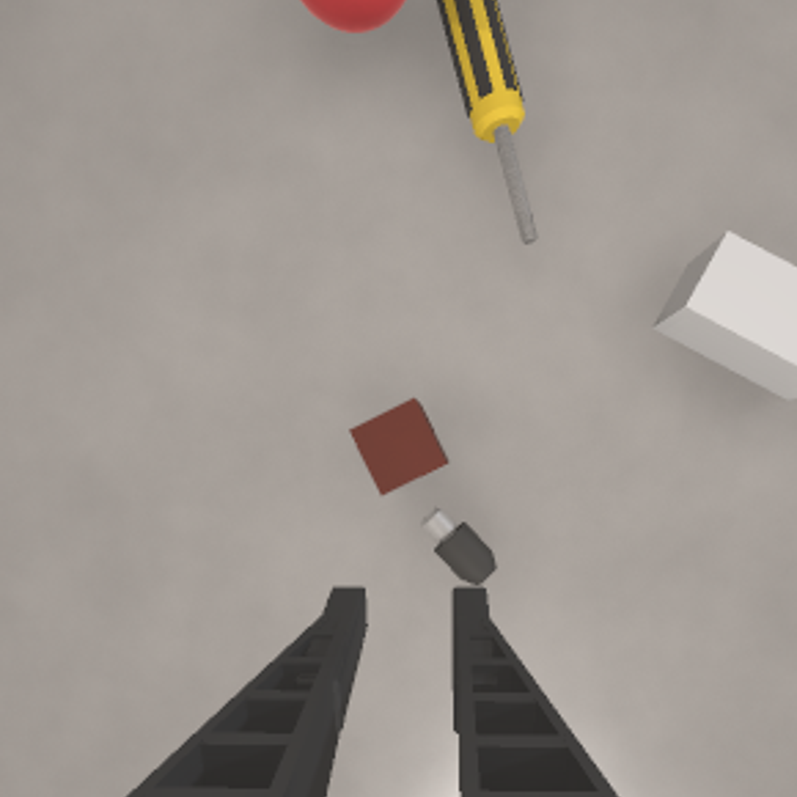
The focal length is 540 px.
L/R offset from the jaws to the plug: Right 1.5 centimeters
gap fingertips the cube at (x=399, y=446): 10.5 centimeters
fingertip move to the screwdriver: Right 2.4 centimeters, up 16.7 centimeters, forward 15.4 centimeters
